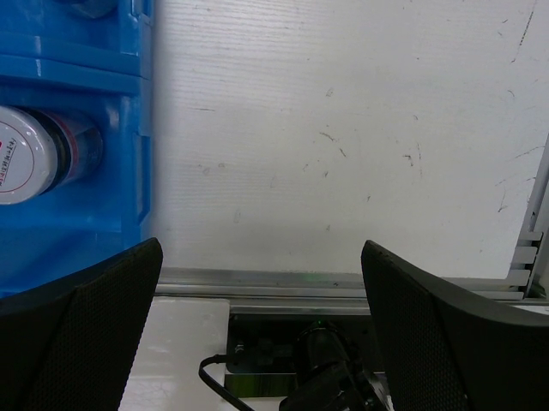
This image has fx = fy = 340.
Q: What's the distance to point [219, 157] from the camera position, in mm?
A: 309
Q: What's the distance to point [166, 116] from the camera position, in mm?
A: 295
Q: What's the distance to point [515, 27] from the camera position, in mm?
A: 304
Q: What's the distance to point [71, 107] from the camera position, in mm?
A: 280
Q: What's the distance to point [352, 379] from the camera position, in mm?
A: 249
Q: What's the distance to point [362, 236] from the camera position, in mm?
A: 346
